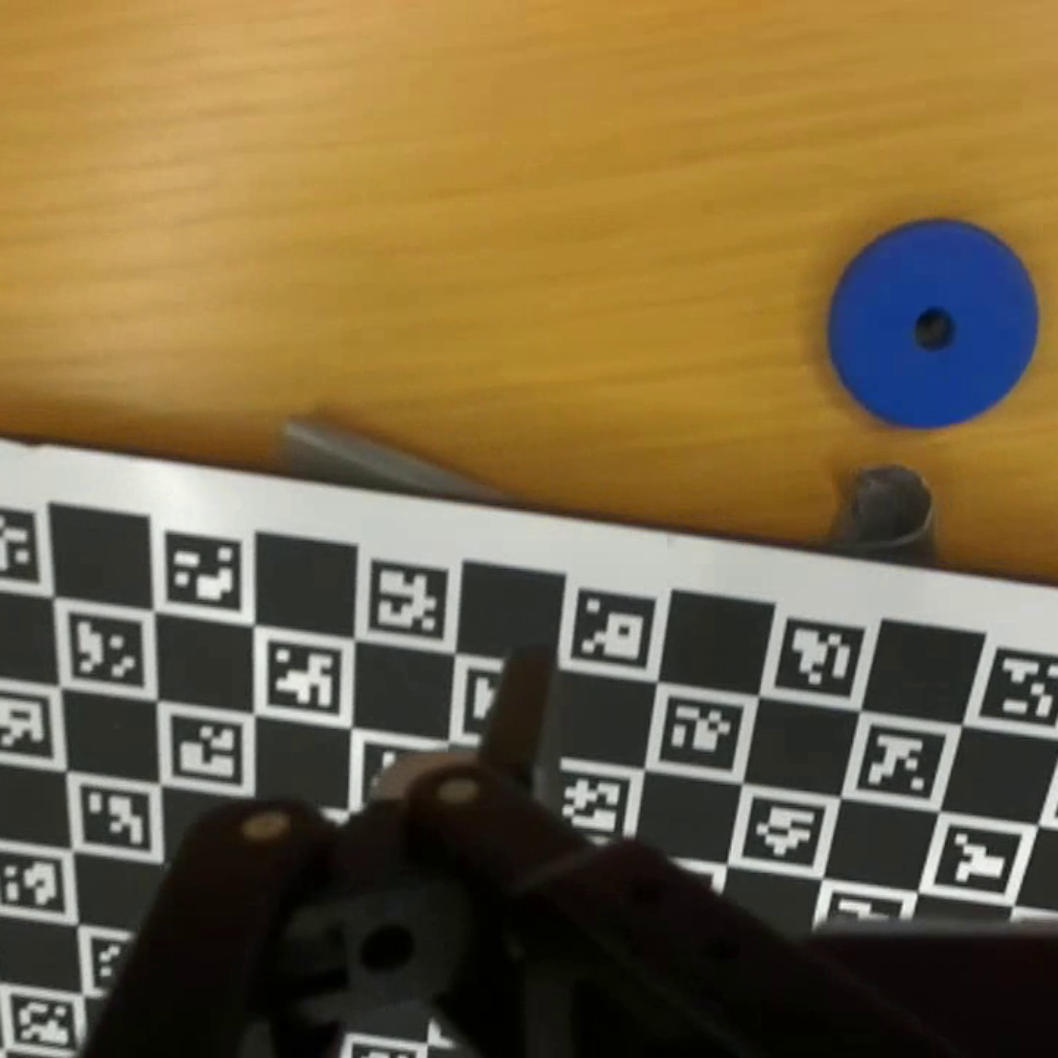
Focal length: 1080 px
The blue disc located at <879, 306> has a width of 4 centimetres.
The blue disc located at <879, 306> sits 20 centimetres from the camera.
